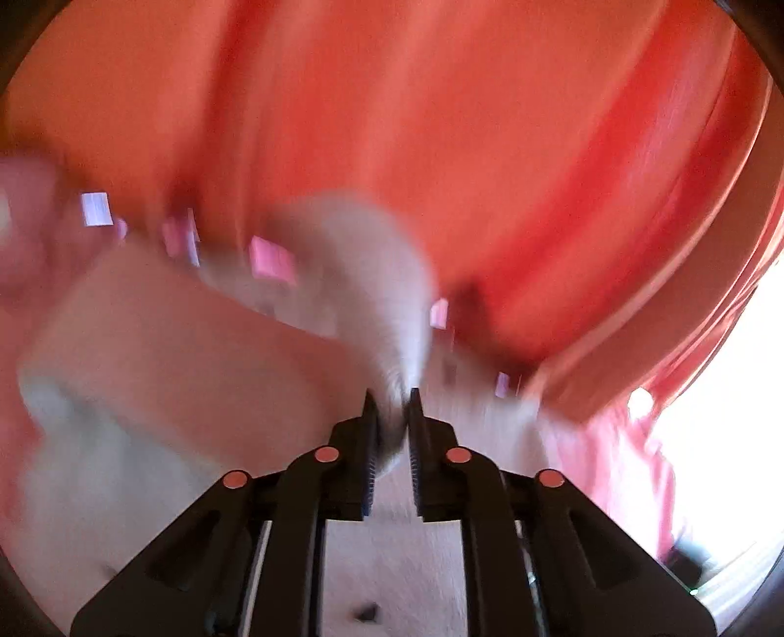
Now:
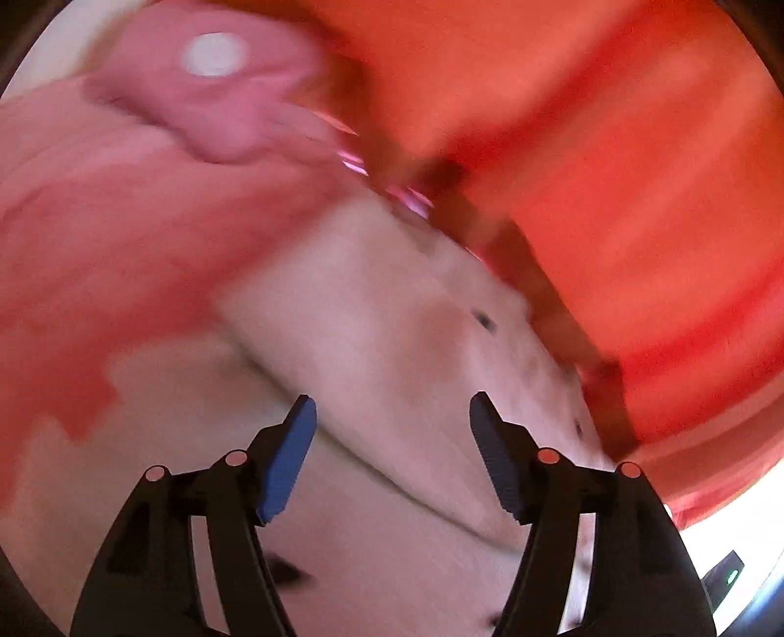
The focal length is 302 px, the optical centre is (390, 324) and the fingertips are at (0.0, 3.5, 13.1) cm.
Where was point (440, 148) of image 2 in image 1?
[167, 178]
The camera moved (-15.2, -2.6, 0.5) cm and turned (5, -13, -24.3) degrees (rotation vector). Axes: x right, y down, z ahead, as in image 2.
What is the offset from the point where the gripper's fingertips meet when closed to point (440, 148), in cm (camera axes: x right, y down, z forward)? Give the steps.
Match in image 1: (167, 178)
Lens distortion: too large to triangulate
Depth ≈ 25.5 cm
Right of the camera ≈ 4.8 cm
Down from the camera ≈ -17.1 cm
From the fingertips = (right, down, depth) - fingertips = (4.8, -17.1, 25.5) - (0.0, 3.5, 13.1) = (4.8, -20.6, 12.4) cm
Is that point where the fingertips would close? no
